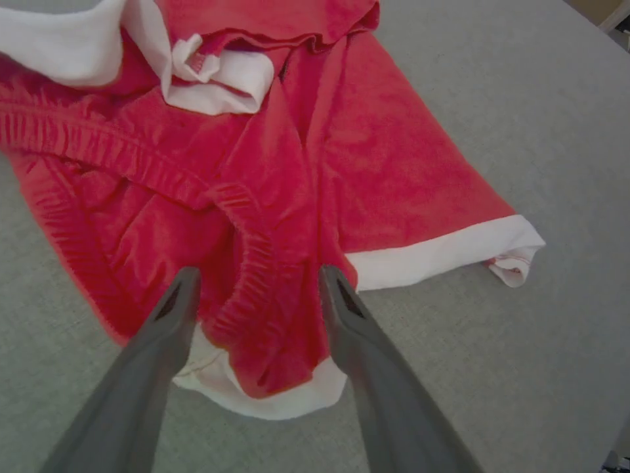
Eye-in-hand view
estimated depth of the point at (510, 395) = 0.165 m.
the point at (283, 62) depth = 0.172 m.
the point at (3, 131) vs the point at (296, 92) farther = The point at (296, 92).
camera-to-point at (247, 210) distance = 0.130 m.
